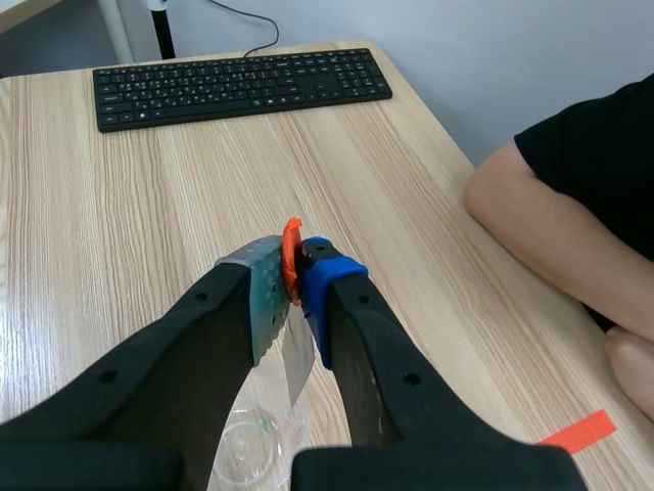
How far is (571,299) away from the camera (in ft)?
1.471

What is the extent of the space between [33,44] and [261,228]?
691 mm

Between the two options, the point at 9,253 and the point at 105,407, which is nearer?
the point at 105,407

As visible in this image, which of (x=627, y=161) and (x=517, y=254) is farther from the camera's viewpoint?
(x=517, y=254)

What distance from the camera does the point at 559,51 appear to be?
0.601m

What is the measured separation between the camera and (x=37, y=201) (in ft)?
1.438

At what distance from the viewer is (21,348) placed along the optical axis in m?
0.350

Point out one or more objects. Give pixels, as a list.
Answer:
- strip (296, 353)

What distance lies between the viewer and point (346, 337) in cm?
8.6

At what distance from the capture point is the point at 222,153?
1.675ft

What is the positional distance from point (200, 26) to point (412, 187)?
585mm

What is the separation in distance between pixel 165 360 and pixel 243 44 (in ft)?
2.777

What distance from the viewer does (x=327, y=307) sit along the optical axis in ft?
0.339

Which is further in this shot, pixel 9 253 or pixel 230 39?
pixel 230 39

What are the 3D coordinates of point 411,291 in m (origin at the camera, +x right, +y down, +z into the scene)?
(0.084, 0.051, 0.431)

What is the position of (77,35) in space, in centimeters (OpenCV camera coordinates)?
(-52.7, -42.8, 81.0)

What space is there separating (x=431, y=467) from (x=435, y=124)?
604mm

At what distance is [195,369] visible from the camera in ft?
0.258
